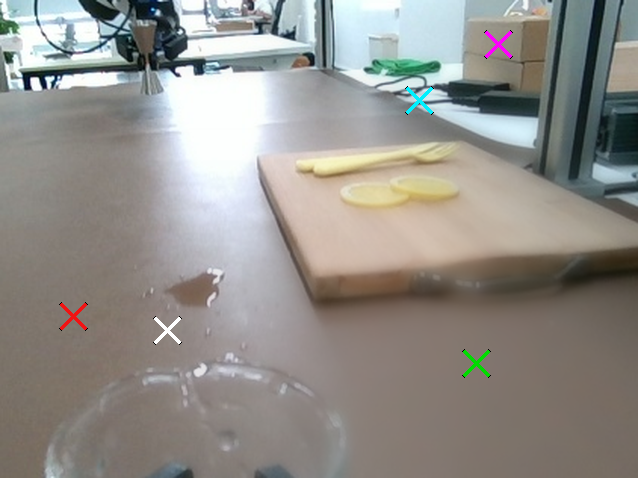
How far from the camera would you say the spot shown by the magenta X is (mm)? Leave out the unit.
1126
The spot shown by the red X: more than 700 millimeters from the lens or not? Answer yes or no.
no
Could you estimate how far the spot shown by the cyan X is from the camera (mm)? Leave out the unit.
1150
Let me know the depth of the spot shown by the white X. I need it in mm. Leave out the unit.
332
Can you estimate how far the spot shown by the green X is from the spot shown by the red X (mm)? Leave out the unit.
236
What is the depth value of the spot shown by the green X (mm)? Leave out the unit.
295
